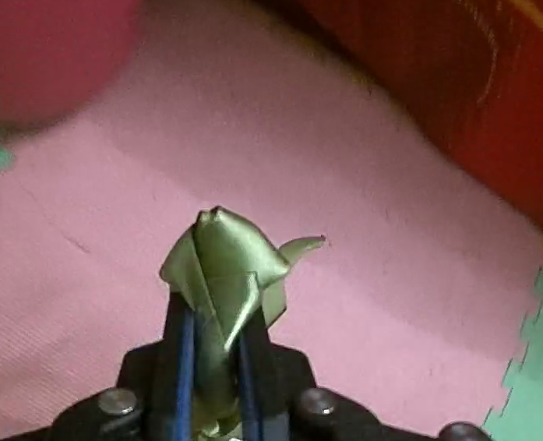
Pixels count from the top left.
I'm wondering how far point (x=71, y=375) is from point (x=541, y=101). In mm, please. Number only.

451

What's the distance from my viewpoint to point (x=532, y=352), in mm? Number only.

466

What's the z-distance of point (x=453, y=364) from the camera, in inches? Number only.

17.1

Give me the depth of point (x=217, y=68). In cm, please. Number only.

42.1

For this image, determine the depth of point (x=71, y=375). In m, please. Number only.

0.342

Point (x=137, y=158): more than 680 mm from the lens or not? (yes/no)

No

